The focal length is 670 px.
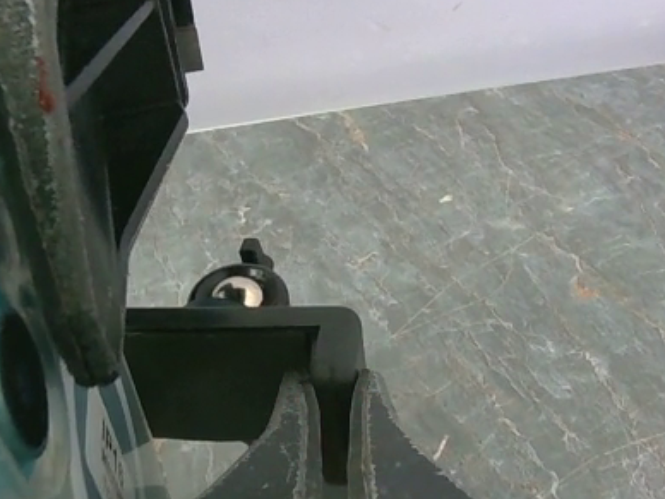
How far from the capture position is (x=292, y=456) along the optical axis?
0.096 metres

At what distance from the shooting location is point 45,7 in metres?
0.085

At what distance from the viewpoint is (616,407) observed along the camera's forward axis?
13.27 inches

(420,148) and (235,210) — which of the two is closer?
(235,210)

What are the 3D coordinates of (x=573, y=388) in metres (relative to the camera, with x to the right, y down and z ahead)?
(0.128, 0.074, 0.349)

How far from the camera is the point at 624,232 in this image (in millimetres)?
437

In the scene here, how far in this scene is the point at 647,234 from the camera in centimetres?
43.3

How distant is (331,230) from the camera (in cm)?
47.4

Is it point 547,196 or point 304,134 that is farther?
point 304,134

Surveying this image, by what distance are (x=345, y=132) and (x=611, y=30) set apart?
0.296 meters

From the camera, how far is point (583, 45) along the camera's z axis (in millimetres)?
664

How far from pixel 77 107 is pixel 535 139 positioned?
0.476 meters

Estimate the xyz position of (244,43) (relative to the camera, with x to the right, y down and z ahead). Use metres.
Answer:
(-0.081, -0.189, 0.636)

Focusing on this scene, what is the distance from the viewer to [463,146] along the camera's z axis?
21.05 inches

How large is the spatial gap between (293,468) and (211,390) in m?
0.081

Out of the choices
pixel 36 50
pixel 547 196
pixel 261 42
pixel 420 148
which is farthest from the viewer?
pixel 261 42

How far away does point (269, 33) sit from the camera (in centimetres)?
63.2

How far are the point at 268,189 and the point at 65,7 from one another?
0.399 meters

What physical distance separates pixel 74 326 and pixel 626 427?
318 mm

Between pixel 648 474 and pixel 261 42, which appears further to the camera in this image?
pixel 261 42

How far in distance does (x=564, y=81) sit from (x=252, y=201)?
29.8cm

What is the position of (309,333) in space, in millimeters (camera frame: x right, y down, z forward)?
(-5, 20, 157)

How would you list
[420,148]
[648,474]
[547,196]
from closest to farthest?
[648,474] → [547,196] → [420,148]
